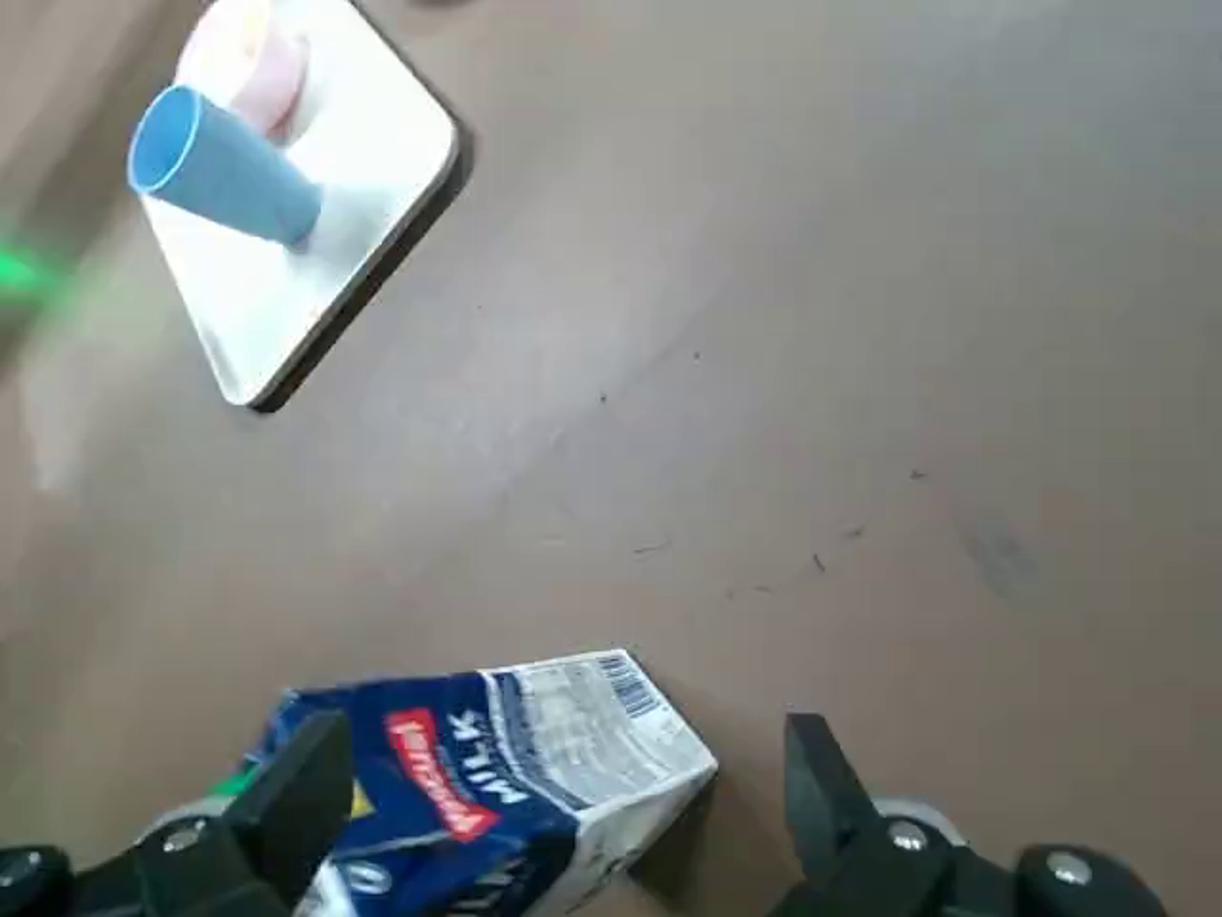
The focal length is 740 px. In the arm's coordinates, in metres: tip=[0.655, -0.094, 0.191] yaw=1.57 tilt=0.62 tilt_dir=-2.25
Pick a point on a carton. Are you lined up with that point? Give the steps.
Carton: at (497, 765)
Going straight down, the gripper lands at: (810, 685)
Offset right in the image: about -0.072 m
Offset up in the image: about -0.021 m
Image right, in the arm's axes = (cos(yaw), sin(yaw)) = (cos(1.57), sin(1.57)) = (0.001, 1.000)
Image up, in the arm's axes = (-sin(yaw), cos(yaw)) = (-1.000, 0.001)
Move = offset right * image right + offset up * image up = -0.072 * (0.001, 1.000) + (-0.021) * (-1.000, 0.001) = (0.021, -0.072) m
Goal = tip + move = (0.655, -0.094) + (0.021, -0.072) = (0.676, -0.166) m
Length of the move = sqrt(0.021^2 + (-0.072)^2) = 0.075 m
Lined up (within 0.02 m)? 0.075 >= 0.02, so no
